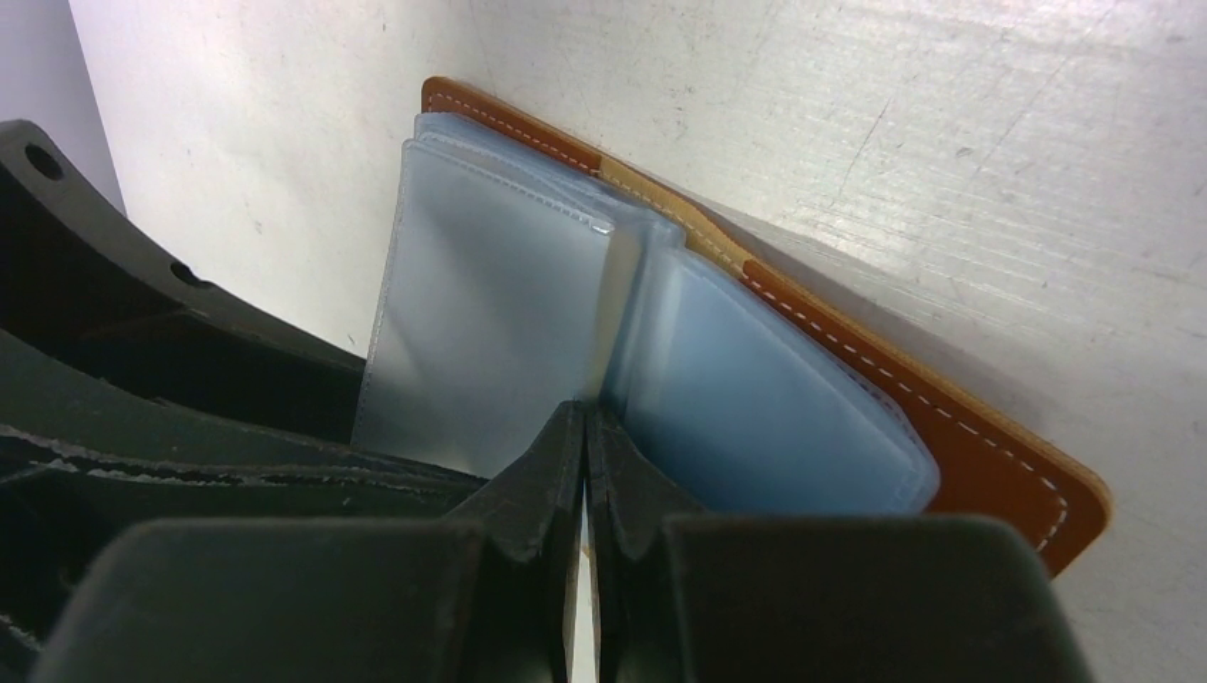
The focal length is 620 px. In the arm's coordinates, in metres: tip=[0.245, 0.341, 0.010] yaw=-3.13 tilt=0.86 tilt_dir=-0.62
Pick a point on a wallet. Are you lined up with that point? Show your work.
Wallet: pixel (575, 288)
Spot straight below the gripper: (586, 416)
Offset right in the image ≈ 0.001 m
Offset up in the image ≈ 0.033 m
Image right, in the arm's axes = (cos(yaw), sin(yaw)) = (cos(-3.13), sin(-3.13)) = (-1.000, -0.012)
Image up, in the arm's axes = (-sin(yaw), cos(yaw)) = (0.012, -1.000)
Move = offset right × image right + offset up × image up = 0.001 × (-1.000, -0.012) + 0.033 × (0.012, -1.000) = (-0.001, -0.033) m
Goal = tip + move = (0.245, 0.341) + (-0.001, -0.033) = (0.244, 0.308) m
Length of the move = √((-0.001)² + (-0.033)²) = 0.033 m
Lined up (within 0.02 m)? 0.033 ≥ 0.02, so no
